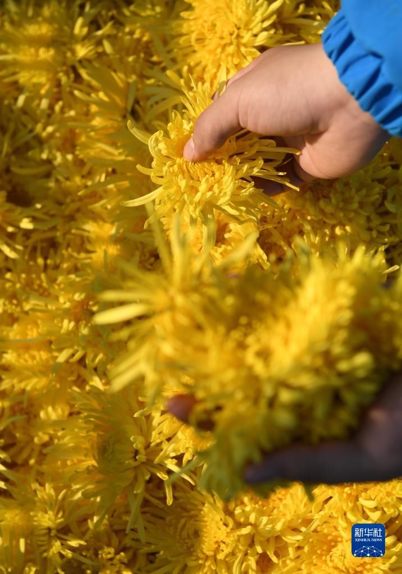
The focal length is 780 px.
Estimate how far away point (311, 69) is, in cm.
43.5
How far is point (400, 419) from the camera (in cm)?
36.2
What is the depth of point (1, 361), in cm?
57.5
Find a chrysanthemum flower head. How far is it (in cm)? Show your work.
Location: (209, 174)
Opposite edges: (138, 167), (293, 186)
Span in pixels = √((293 - 138)² + (186 - 167)²) = 156 px
Actual span ≈ 9.3 cm
Distance from the camera = focal length × actual span / span in pixels = 780 × 9.3 / 156 = 46.5 cm
